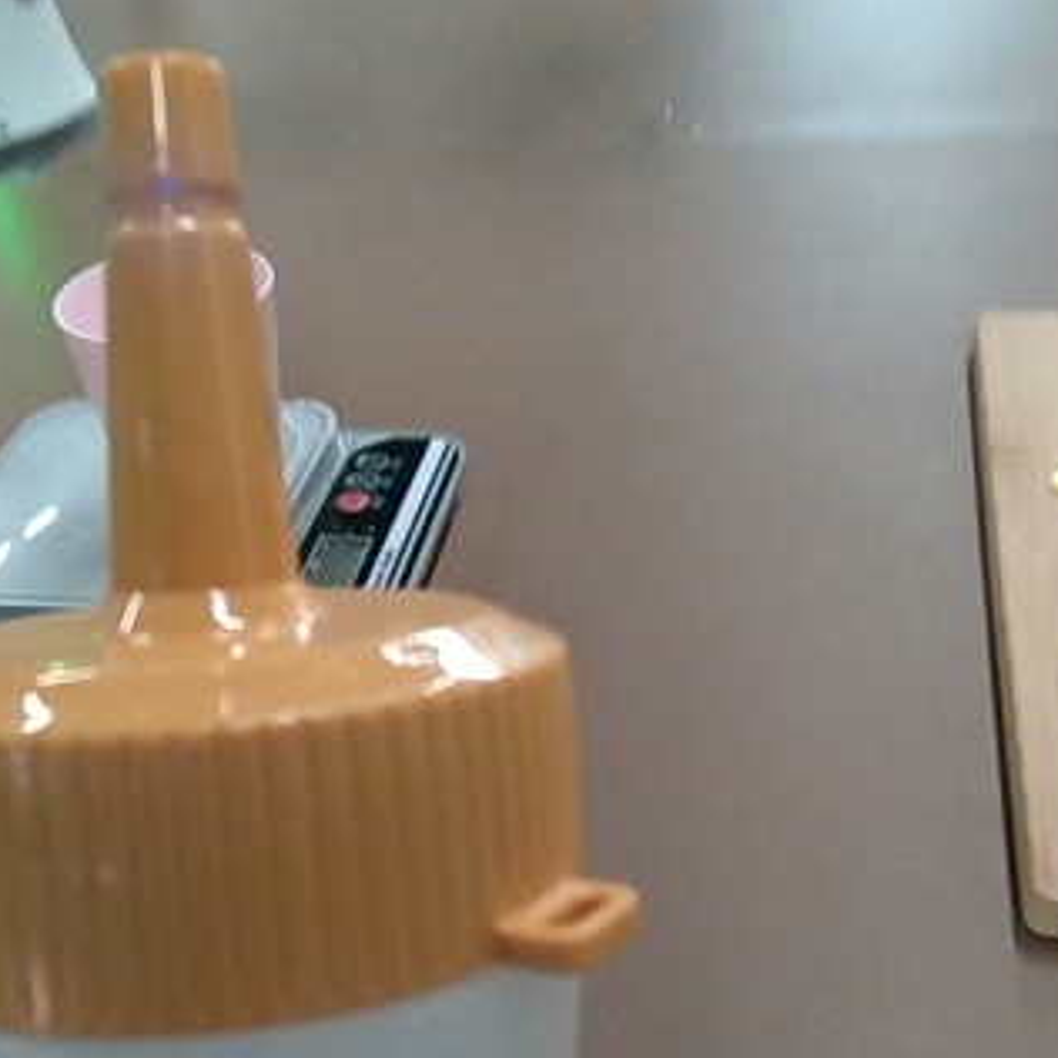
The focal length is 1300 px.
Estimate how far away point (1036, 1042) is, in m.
0.330
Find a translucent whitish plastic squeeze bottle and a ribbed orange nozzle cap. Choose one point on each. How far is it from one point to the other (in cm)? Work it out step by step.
Translucent whitish plastic squeeze bottle: at (229, 905), depth ~ 8.4 cm
Ribbed orange nozzle cap: at (229, 798), depth ~ 8.2 cm
Difference across the image ~ 0.7 cm
Depth difference = 8.4 - 8.2 = 0.2 cm
Total distance = sqrt(difference across the image**2 + depth difference**2) = sqrt(0.7**2 + 0.2**2) = 0.7 cm
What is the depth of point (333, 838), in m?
0.084
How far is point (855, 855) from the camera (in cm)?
38.1
